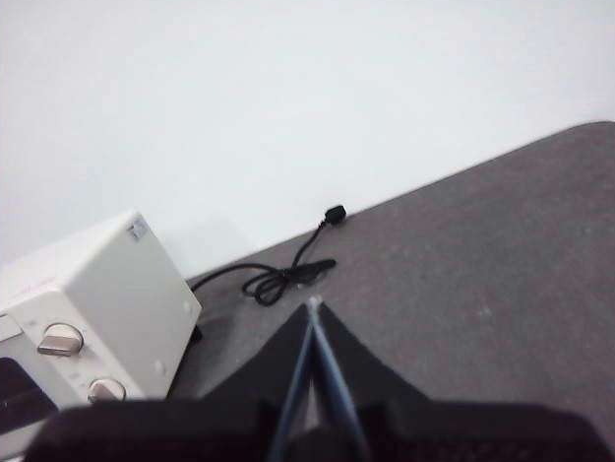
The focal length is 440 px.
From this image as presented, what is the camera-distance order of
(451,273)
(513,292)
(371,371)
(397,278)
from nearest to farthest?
1. (371,371)
2. (513,292)
3. (451,273)
4. (397,278)

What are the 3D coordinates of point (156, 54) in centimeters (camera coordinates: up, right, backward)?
(27.6, -23.5, -69.9)

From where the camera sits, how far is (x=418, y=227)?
2.197ft

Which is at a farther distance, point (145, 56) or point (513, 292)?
point (145, 56)

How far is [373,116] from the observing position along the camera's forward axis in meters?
0.746

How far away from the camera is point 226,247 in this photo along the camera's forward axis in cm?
85.1

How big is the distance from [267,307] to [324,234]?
19.8 centimetres

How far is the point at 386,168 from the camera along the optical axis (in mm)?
787

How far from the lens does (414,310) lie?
0.501 meters

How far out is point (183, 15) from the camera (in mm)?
677

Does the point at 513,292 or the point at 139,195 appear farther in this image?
the point at 139,195

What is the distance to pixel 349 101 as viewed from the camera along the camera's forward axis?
73.5 centimetres

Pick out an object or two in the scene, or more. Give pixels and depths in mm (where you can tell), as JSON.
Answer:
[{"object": "oven", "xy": [80, 309], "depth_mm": 430}, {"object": "cord", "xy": [288, 278]}]

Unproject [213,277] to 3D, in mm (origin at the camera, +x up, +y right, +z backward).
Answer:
(-77, -157, -743)

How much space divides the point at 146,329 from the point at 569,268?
0.464 m

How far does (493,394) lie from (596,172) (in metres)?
0.390

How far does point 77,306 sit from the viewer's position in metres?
0.428

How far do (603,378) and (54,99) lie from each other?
0.814 metres
